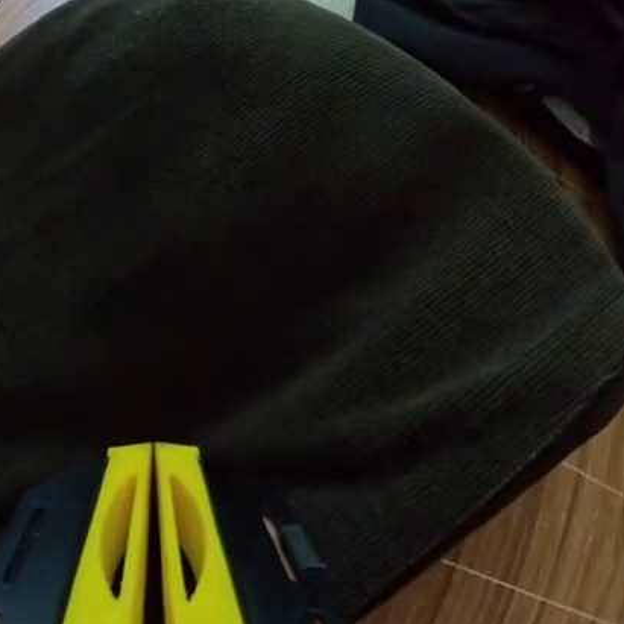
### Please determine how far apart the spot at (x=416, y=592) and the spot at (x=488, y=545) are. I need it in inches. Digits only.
1.9

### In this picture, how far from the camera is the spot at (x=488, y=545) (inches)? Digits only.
8.1

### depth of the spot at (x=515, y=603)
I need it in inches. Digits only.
7.7

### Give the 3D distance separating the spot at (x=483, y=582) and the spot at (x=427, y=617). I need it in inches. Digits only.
1.5

